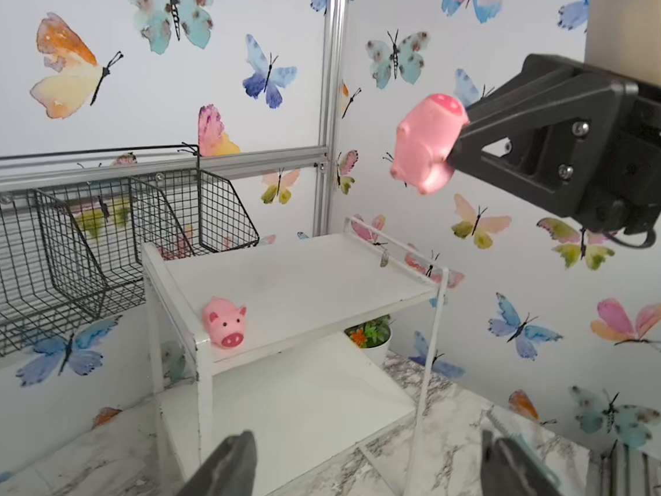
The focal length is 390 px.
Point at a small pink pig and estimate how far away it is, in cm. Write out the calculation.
Position in the image: (222, 318)
Edges: (221, 346), (225, 299)
Span in pixels = √((225 − 221)² + (346 − 299)²) = 47 px
True span ≈ 3.7 cm
Distance = focal length × true span ÷ span in pixels = 390 × 3.7 ÷ 47 = 30.7 cm
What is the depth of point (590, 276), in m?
0.714
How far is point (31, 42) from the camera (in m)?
0.456
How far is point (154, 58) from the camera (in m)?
0.571
